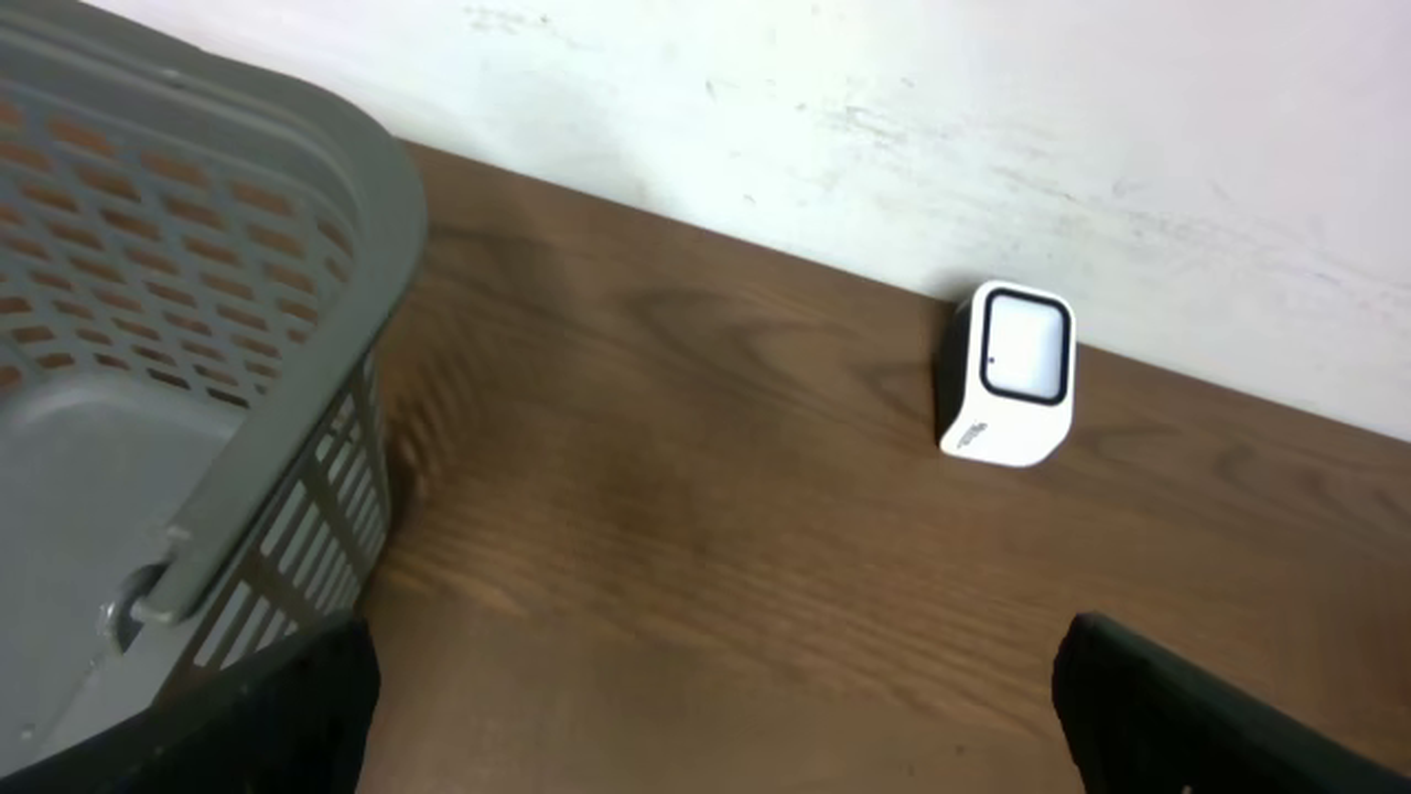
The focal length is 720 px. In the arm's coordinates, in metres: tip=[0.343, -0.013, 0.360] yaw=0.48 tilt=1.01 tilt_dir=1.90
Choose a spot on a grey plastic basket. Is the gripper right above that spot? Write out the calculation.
Grey plastic basket: pixel (212, 208)
Where the gripper would land: (555, 780)
Offset right in the image: about -0.184 m
Offset up in the image: about 0.211 m
Image right, in the arm's axes = (cos(yaw), sin(yaw)) = (cos(0.48), sin(0.48)) = (0.887, 0.462)
Image up, in the arm's axes = (-sin(yaw), cos(yaw)) = (-0.462, 0.887)
Move = offset right * image right + offset up * image up = -0.184 * (0.887, 0.462) + 0.211 * (-0.462, 0.887) = (-0.261, 0.102) m
Target = tip + move = (0.343, -0.013) + (-0.261, 0.102) = (0.082, 0.089) m
Distance to move = sqrt((-0.261)^2 + 0.102^2) = 0.280 m
Lined up (within 0.02 m)? 0.280 >= 0.02, so no
